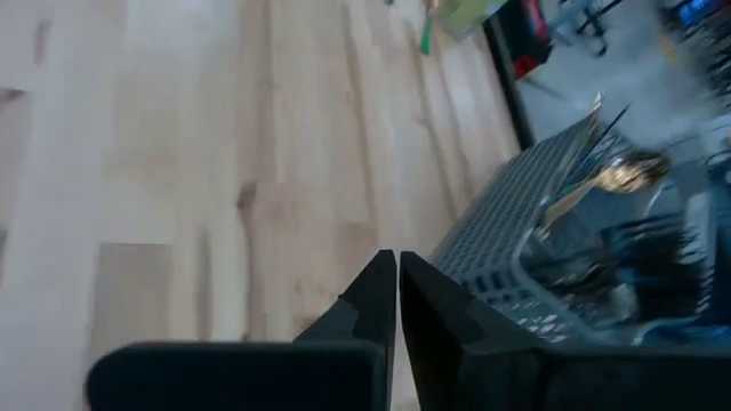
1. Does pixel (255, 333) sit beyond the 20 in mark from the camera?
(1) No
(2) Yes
1
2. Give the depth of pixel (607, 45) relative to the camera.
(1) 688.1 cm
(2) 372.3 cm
2
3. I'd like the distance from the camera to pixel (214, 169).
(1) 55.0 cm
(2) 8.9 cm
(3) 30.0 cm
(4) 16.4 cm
3
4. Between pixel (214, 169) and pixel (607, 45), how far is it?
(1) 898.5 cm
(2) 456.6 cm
2
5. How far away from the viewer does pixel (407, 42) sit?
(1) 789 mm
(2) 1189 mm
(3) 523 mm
3
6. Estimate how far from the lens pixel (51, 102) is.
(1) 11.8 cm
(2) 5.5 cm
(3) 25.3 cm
3
